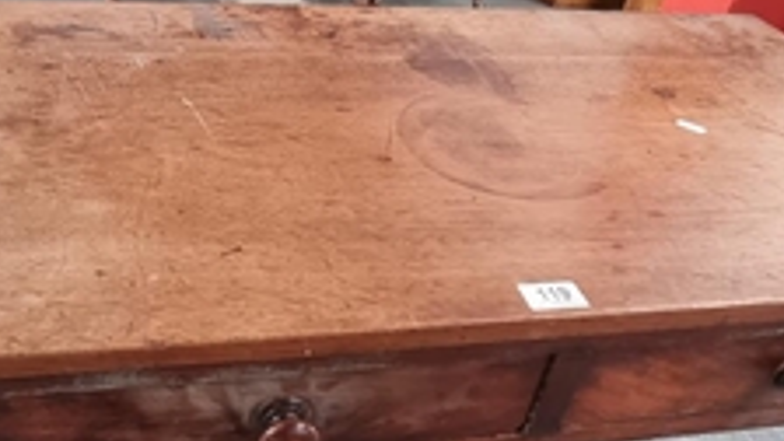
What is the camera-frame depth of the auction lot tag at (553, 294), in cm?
62.7
